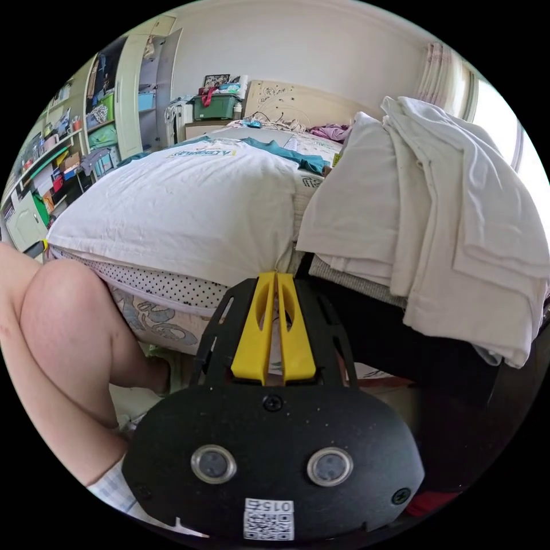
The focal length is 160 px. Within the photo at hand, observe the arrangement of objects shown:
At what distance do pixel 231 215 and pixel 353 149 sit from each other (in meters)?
0.182

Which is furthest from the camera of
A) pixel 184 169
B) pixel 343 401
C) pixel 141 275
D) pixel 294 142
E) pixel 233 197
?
pixel 294 142

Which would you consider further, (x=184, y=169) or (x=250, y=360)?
(x=184, y=169)

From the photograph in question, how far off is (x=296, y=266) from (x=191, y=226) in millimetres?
147

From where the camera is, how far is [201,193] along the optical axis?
23.4cm

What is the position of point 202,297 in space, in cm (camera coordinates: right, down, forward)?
(-8.5, 2.4, 17.5)

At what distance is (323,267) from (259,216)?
0.126 m

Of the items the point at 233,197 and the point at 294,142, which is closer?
the point at 233,197

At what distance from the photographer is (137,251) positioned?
0.164 metres

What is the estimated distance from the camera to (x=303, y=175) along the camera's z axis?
368 mm

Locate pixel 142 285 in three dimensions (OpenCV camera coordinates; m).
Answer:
(-0.178, 0.011, 0.173)

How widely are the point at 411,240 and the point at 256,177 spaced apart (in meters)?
0.314

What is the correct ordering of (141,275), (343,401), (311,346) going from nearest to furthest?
(343,401) < (311,346) < (141,275)

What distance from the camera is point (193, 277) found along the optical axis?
0.566 ft

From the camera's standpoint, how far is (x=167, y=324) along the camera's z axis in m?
0.214

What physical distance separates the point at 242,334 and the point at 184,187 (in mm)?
296

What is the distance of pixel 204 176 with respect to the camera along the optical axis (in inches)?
10.78

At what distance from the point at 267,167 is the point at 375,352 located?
443 millimetres

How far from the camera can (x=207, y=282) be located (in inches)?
6.86

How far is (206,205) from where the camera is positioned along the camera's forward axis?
216mm

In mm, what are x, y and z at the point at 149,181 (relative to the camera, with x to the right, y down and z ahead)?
(-268, -202, 244)

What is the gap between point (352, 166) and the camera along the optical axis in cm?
14.1

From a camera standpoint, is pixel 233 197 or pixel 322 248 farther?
pixel 233 197
